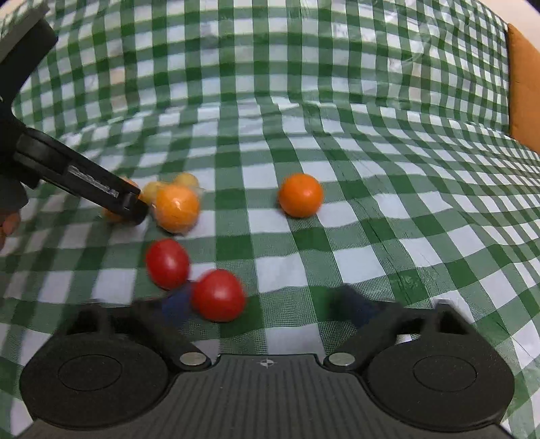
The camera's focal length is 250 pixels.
Query: Assuming they are the same real size, which would fill less of this camera's frame, the red tomato at x=218, y=294 or the lone orange at x=300, y=195?
Result: the lone orange
Query: A person stands opposite the camera, facing it. Is 'reach right from the red tomato at x=218, y=294' the right advice for getting the lone orange at x=300, y=195?
Result: no
Query: Which sits closer to the frame's left border: the lone orange at x=300, y=195 or the red tomato at x=218, y=294?
Result: the red tomato
